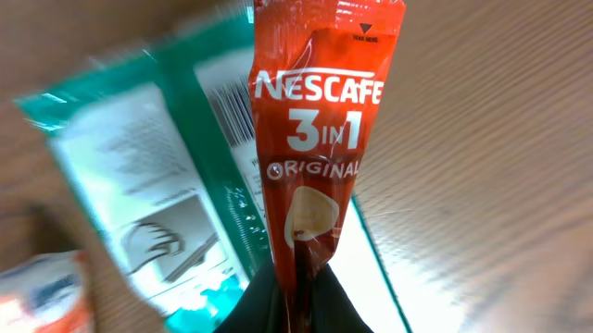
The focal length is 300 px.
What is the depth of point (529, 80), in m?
0.180
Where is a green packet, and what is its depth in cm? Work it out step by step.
Pixel: (128, 121)
Edge pixels: (132, 58), (220, 284)
Size in pixels = sqrt((220 - 132)^2 + (284 - 58)^2) = 243 px
Physical size: about 13.0 cm
Distance from the camera = focal length * physical size / size in pixels = 300 * 13.0 / 243 = 16.0 cm
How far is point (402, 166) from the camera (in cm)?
18.0
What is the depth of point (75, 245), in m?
0.175
